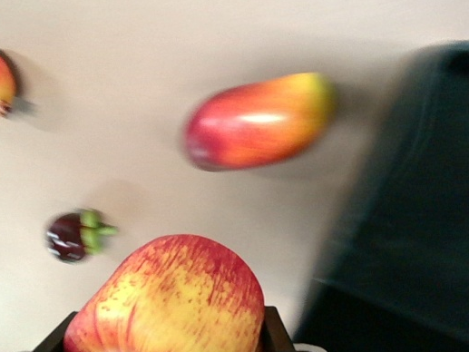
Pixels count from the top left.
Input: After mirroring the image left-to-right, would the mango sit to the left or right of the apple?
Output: left
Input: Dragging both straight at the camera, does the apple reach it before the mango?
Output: yes
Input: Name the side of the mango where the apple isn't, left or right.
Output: right
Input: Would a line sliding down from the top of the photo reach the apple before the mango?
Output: no
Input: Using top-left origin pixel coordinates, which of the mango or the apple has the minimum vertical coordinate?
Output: the mango
